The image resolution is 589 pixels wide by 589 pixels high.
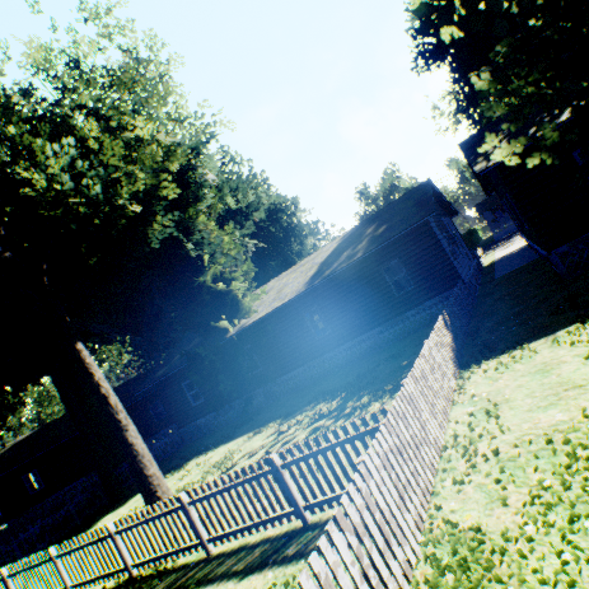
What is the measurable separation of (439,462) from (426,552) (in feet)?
6.48

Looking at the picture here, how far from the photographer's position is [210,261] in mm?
23731

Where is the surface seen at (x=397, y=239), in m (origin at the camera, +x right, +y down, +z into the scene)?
(4.94, -2.62, 18.95)

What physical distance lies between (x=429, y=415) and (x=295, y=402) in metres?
13.0

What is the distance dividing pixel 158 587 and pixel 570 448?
797 centimetres

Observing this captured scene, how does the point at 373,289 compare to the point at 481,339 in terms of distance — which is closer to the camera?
the point at 481,339

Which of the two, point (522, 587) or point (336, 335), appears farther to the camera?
point (336, 335)

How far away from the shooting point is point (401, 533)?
4.70 metres

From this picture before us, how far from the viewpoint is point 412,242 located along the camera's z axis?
18.6 metres

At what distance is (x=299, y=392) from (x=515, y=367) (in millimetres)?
14622

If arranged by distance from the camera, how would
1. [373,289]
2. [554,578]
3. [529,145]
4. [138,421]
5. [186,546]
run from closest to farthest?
1. [554,578]
2. [186,546]
3. [529,145]
4. [373,289]
5. [138,421]

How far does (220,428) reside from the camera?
2598cm

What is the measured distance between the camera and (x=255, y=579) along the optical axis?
258 inches

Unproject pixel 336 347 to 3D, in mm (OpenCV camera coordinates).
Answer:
(2262, 2785, 21399)

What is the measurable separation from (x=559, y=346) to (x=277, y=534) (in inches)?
263

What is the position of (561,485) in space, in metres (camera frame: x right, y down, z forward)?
(3.05, 2.17, 4.48)

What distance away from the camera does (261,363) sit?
2372cm

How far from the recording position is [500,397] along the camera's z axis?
24.6ft

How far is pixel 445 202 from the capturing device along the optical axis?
83.5 feet

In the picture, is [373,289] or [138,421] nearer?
[373,289]

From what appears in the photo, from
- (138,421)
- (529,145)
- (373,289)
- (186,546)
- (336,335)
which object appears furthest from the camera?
(138,421)

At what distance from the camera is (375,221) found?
73.0 ft

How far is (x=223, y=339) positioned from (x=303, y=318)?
15.4 feet
